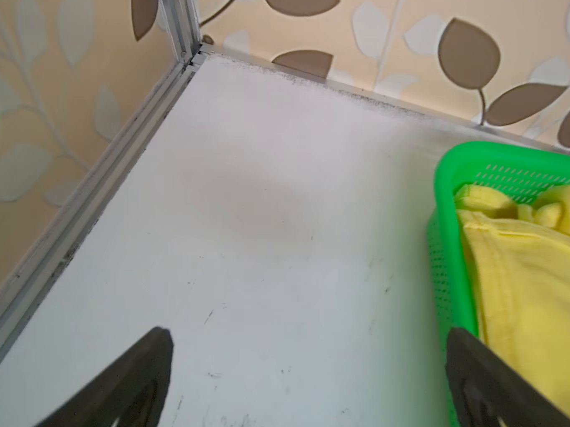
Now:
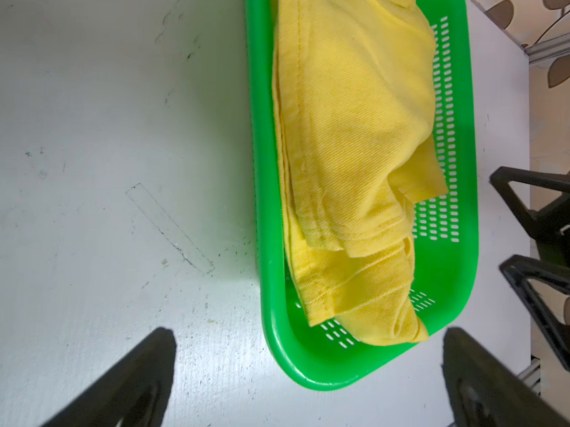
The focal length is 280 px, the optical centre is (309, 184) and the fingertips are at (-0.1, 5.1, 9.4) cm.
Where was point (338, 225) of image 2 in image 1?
out of view
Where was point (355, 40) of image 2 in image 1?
[560, 298]
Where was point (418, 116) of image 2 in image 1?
out of view
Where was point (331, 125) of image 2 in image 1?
[558, 397]
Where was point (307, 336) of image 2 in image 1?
out of view
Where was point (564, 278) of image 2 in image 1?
out of view
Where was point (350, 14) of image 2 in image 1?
[546, 269]
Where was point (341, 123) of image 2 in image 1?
[569, 397]
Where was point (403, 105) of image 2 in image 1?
out of view
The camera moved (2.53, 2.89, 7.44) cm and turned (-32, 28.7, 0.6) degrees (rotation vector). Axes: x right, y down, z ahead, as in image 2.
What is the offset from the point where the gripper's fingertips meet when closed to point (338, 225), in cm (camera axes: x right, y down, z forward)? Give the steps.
Same point in image 1: out of view, so can't triangulate
Estimated depth ~ 16.1 cm
Right of the camera ~ 1.7 cm
Down from the camera ~ 2.2 cm
From the fingertips = (right, down, depth) - fingertips = (1.7, 2.2, 16.1) - (-0.1, 5.1, 9.4) = (1.8, -2.9, 6.7) cm
Between the fingers? no
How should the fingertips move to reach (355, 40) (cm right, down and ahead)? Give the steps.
Same point in image 1: (560, 298)
Lens distortion: small, but non-square pixels can throw off triangulation
Estimated depth ~ 18.3 cm
Right of the camera ~ 3.1 cm
Down from the camera ~ -8.9 cm
From the fingertips = (right, down, depth) - fingertips = (3.1, -8.9, 18.3) - (-0.1, 5.1, 9.4) = (3.2, -14.0, 8.9) cm
Between the fingers? no
